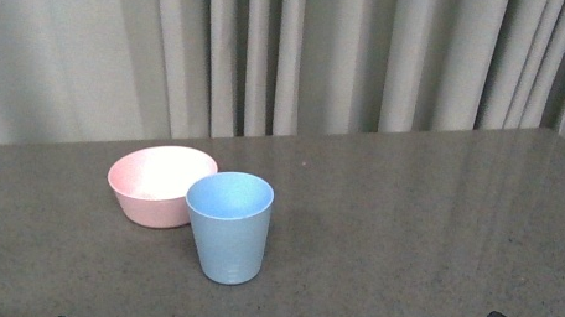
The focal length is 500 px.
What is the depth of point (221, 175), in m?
0.46
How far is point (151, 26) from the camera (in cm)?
62.0
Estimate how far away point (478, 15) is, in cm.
61.8
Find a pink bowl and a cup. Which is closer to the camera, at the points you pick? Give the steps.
Pink bowl: pixel (150, 181), depth: about 58.2 cm
Cup: pixel (229, 204), depth: about 46.8 cm
Depths: 46.8 < 58.2
Closer to the camera: cup
